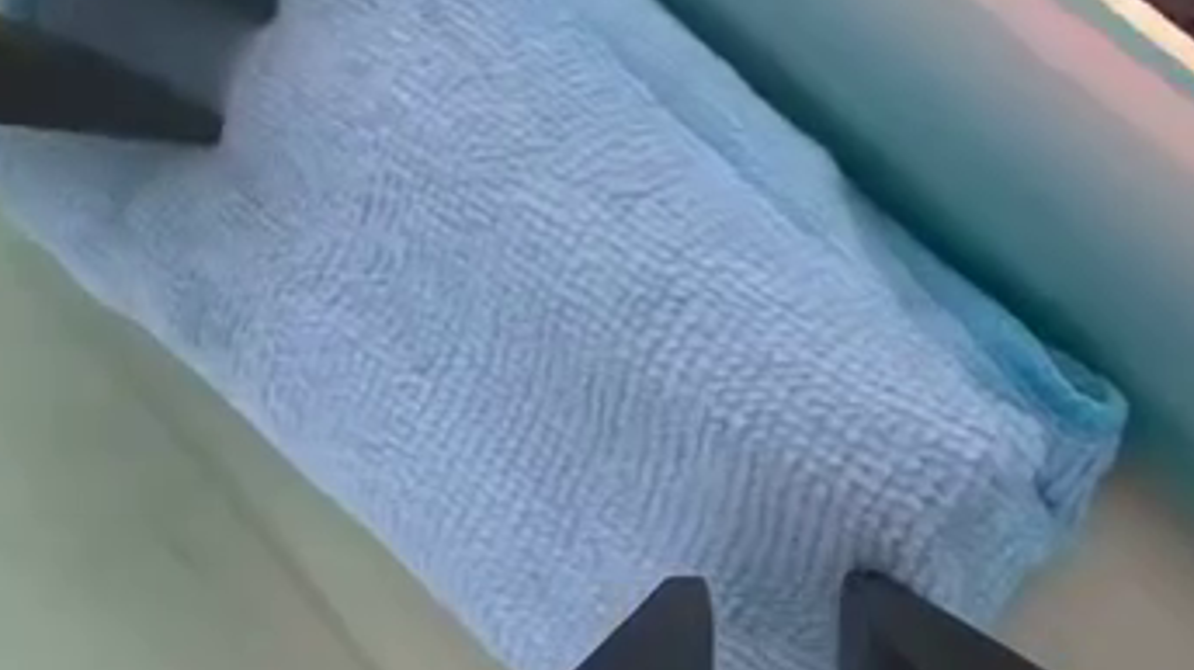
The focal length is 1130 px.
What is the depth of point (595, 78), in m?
0.140
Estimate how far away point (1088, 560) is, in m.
0.140
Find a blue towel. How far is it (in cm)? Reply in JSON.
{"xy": [564, 314], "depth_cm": 13.4}
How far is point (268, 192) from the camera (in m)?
0.151
